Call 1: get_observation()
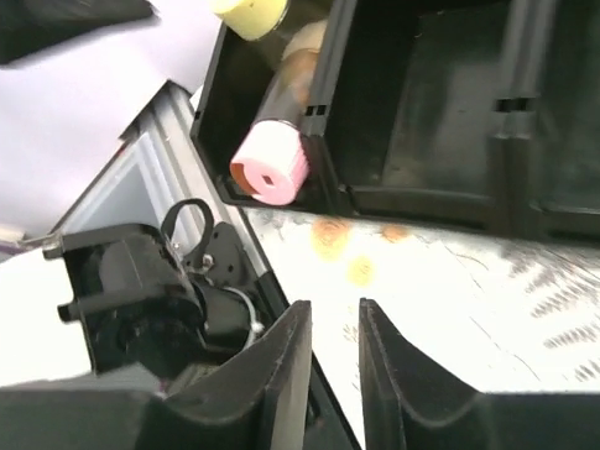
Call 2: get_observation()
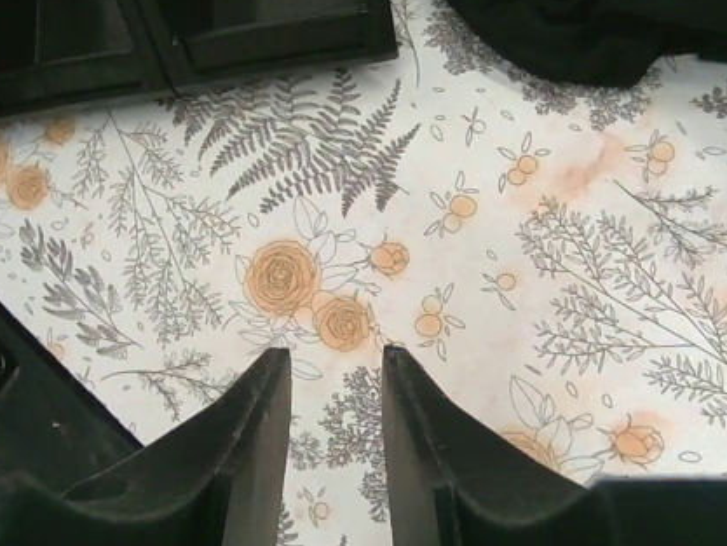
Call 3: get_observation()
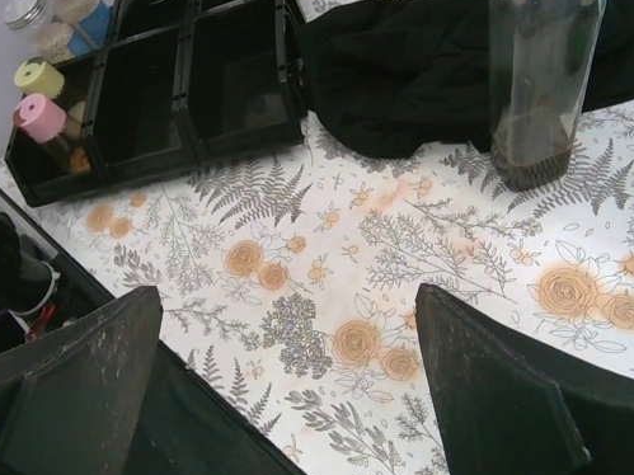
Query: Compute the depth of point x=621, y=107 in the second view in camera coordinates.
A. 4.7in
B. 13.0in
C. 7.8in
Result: B
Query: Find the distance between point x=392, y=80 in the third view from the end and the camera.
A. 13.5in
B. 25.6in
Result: A
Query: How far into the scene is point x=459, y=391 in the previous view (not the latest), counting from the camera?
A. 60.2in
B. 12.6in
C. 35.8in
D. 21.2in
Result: B
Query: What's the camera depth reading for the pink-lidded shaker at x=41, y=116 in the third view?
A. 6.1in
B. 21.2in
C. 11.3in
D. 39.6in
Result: B
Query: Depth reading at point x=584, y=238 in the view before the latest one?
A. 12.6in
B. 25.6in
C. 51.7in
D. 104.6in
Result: A
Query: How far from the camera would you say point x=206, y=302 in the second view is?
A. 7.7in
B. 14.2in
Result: B
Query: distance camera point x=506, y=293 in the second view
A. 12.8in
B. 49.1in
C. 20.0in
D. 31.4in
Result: A
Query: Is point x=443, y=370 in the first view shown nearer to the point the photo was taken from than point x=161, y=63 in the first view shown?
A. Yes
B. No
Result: A
